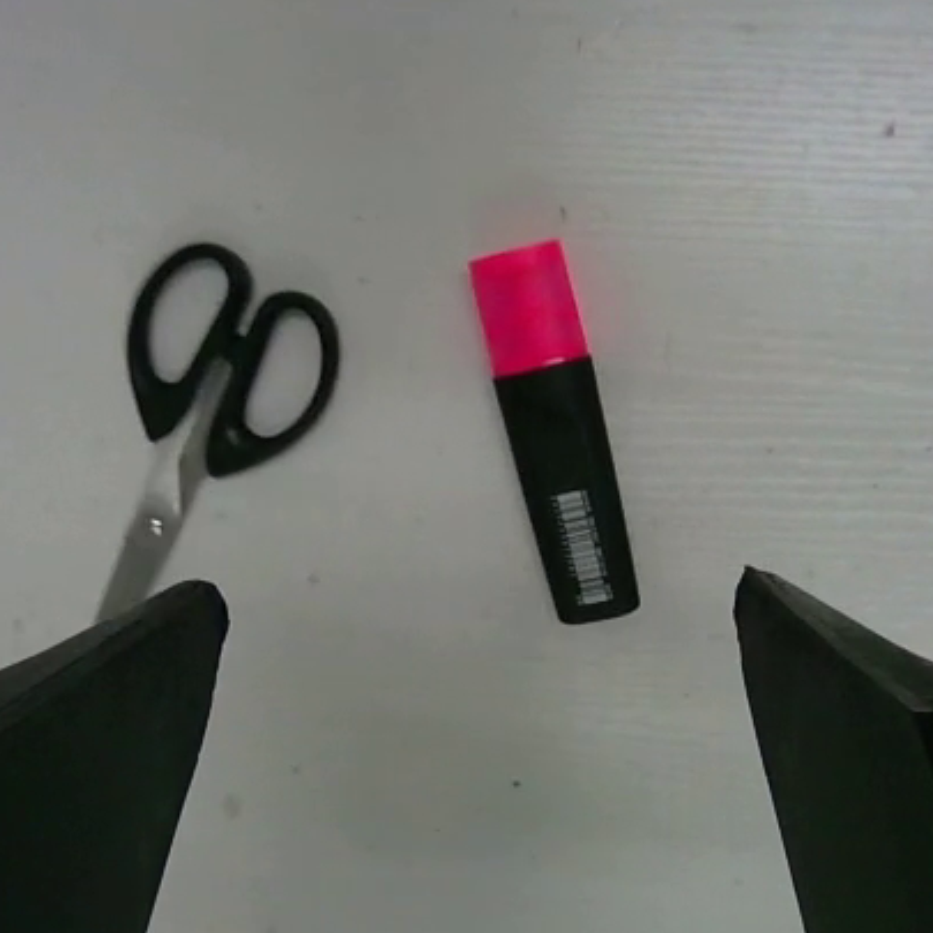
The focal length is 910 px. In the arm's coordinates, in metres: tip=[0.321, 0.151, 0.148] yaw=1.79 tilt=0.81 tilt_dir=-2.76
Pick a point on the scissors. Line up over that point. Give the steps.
Scissors: pixel (206, 401)
Spot straight below the gripper: (555, 517)
Offset right in the image ≈ -0.103 m
Offset up in the image ≈ 0.033 m
Image right, in the arm's axes = (cos(yaw), sin(yaw)) = (cos(1.79), sin(1.79)) = (-0.217, 0.976)
Image up, in the arm's axes = (-sin(yaw), cos(yaw)) = (-0.976, -0.217)
Move = offset right × image right + offset up × image up = -0.103 × (-0.217, 0.976) + 0.033 × (-0.976, -0.217) = (-0.010, -0.108) m
Goal = tip + move = (0.321, 0.151) + (-0.010, -0.108) = (0.311, 0.043) m
Distance to move = √((-0.010)² + (-0.108)²) = 0.108 m
Already lined up (within 0.02 m)? 0.108 ≥ 0.02, so no
